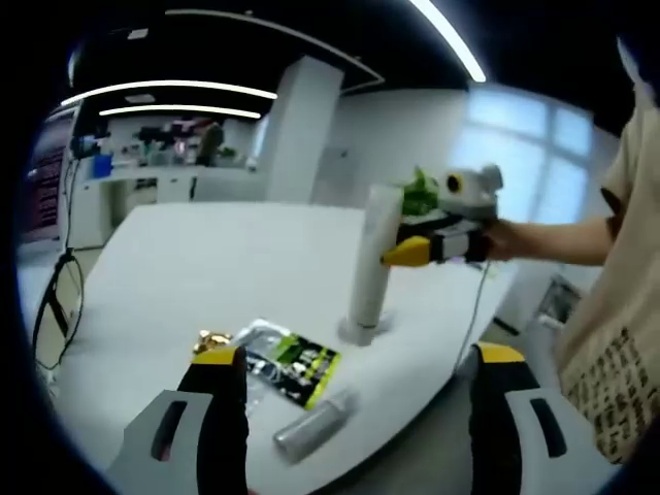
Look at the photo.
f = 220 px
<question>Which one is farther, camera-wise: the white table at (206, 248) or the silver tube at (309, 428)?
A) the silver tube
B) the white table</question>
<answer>B) the white table</answer>
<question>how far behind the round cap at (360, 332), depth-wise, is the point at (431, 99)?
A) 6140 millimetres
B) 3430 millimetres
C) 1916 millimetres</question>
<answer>C) 1916 millimetres</answer>
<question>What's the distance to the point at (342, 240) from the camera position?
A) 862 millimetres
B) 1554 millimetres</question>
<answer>A) 862 millimetres</answer>
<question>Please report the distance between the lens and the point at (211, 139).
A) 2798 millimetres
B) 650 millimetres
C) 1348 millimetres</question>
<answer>A) 2798 millimetres</answer>
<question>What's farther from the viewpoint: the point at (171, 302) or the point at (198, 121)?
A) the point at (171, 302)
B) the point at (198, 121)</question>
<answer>B) the point at (198, 121)</answer>
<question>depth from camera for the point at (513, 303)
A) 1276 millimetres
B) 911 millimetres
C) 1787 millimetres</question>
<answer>C) 1787 millimetres</answer>
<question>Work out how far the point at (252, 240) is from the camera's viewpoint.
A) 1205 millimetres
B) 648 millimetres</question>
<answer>B) 648 millimetres</answer>
